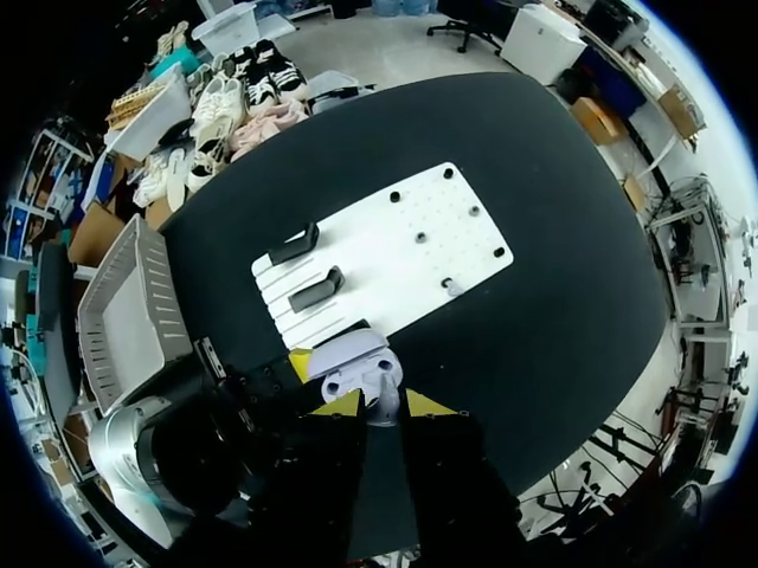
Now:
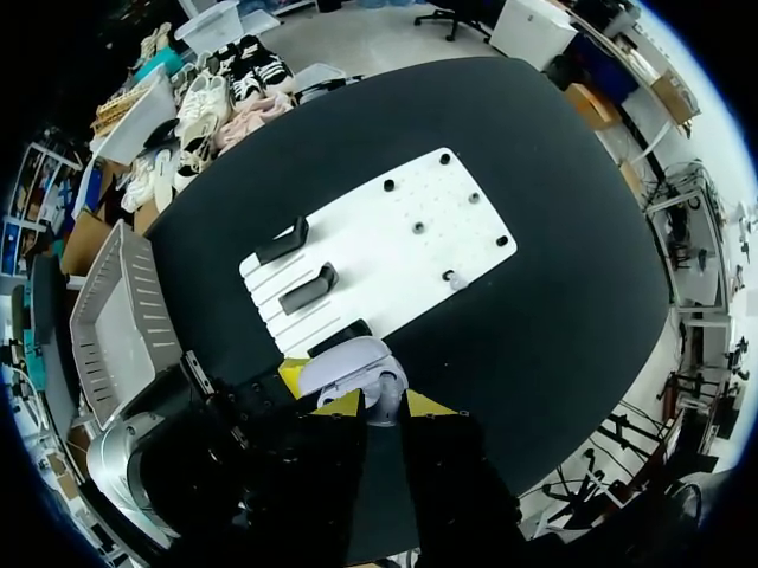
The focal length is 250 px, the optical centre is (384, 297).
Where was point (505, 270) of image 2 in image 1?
[501, 279]
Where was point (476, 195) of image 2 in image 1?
[476, 209]
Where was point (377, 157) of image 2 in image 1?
[384, 170]
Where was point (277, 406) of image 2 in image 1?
[285, 389]
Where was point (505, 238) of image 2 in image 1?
[502, 249]
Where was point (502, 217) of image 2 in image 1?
[501, 229]
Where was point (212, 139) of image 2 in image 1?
[226, 141]
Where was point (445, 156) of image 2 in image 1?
[449, 171]
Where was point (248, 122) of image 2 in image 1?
[262, 127]
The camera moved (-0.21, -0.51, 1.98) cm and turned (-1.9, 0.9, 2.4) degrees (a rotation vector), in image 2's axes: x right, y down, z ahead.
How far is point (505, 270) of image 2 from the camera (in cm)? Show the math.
Same point in image 1: (501, 279)
Lens distortion: too large to triangulate
Depth ~ 27.4 cm
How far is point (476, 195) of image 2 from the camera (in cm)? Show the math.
Same point in image 1: (476, 209)
Lens distortion: too large to triangulate
Depth ~ 25.9 cm
